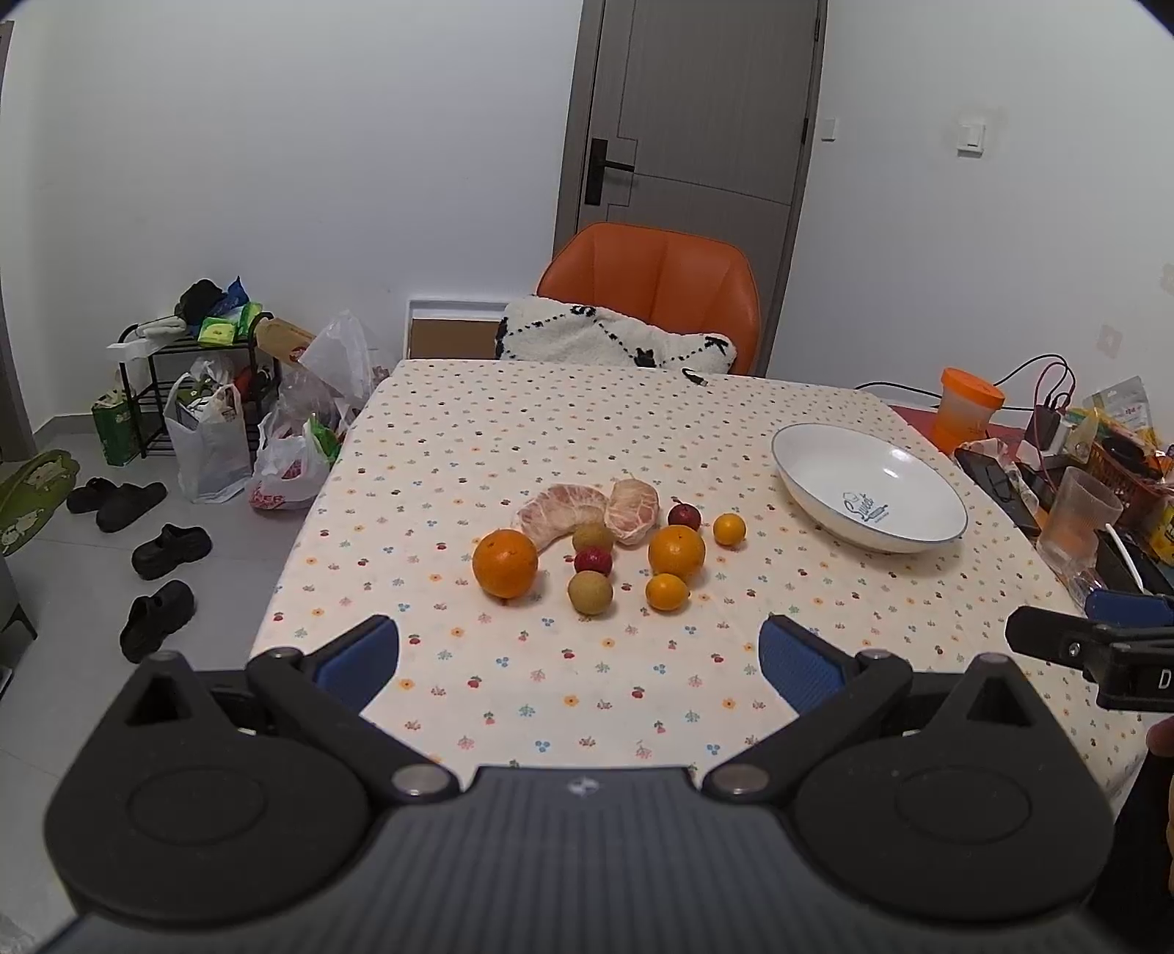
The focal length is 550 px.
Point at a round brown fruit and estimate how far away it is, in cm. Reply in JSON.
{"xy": [588, 591], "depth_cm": 32.6}
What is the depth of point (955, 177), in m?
0.973
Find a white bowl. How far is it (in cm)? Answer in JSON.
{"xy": [858, 485], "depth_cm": 50.9}
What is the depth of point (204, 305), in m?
1.471
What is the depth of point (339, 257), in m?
1.634
